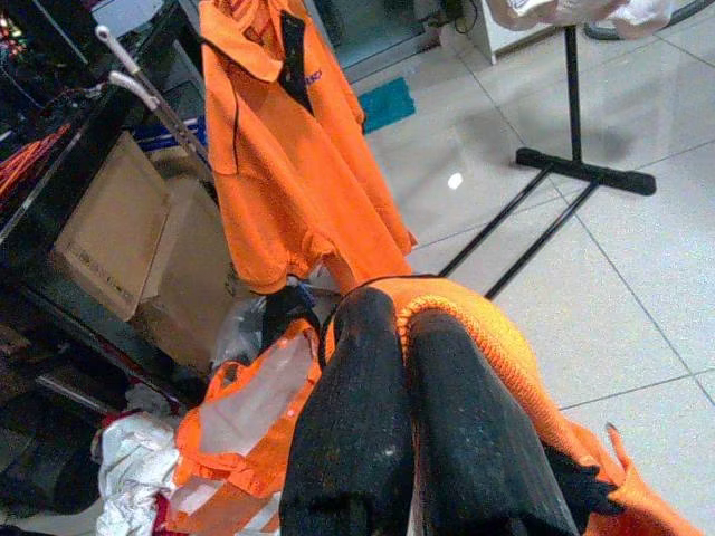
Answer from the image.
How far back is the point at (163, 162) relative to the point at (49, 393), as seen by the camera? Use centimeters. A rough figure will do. 19 cm
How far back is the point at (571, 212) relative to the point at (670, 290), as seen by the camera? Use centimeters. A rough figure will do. 19 cm
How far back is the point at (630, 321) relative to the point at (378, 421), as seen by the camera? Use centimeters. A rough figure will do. 79 cm
